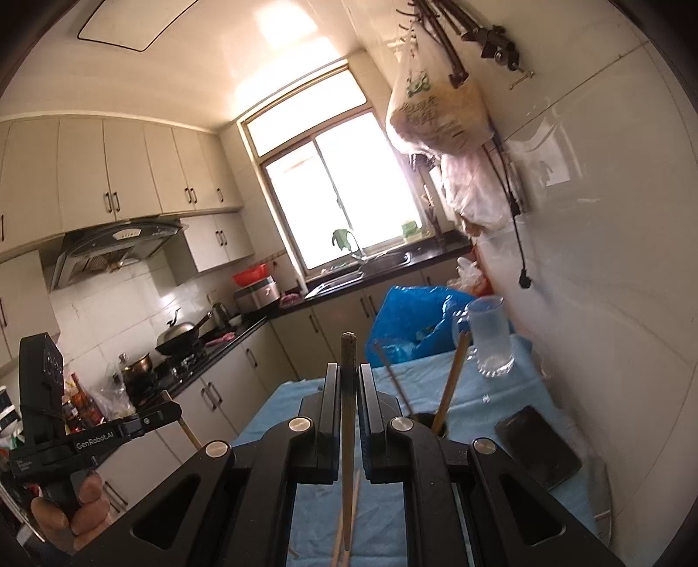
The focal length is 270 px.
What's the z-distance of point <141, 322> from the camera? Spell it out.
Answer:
one hundred forty centimetres
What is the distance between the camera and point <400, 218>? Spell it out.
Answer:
two hundred four centimetres
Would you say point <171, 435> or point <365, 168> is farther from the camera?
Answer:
point <365, 168>
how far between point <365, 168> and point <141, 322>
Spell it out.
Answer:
two hundred two centimetres
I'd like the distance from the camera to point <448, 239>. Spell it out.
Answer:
one hundred seventy-seven centimetres
